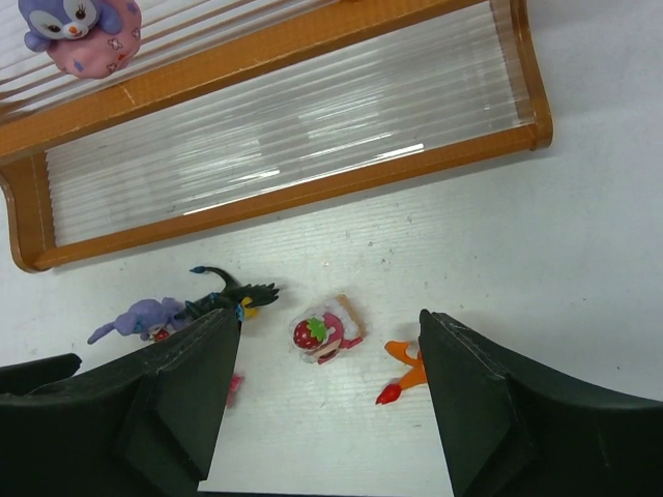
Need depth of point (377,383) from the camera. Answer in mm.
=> The estimated depth of point (377,383) from the camera is 333 mm.
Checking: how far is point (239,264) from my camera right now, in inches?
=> Point (239,264) is at a depth of 14.7 in.
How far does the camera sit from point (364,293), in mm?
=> From the viewpoint of this photo, point (364,293) is 340 mm away.
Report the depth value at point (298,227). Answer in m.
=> Point (298,227) lies at roughly 0.359 m from the camera.
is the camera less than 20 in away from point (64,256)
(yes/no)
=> yes
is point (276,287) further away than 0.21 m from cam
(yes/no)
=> yes
